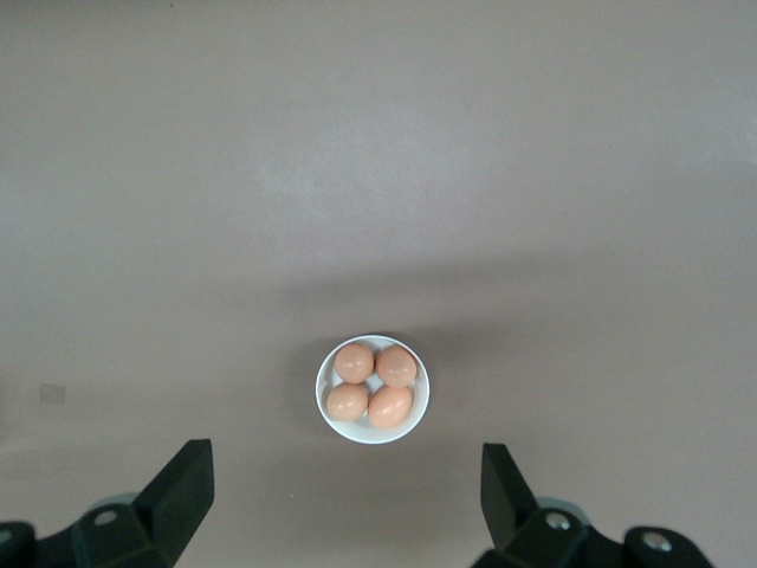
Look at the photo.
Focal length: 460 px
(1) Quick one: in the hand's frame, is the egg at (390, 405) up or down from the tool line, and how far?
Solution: down by 10.2 centimetres
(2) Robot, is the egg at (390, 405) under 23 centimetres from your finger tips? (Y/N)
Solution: N
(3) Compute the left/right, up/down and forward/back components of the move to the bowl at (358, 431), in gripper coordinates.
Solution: left by 1.1 centimetres, then down by 13.7 centimetres, then forward by 32.2 centimetres
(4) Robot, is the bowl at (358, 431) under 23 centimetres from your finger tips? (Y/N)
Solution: N
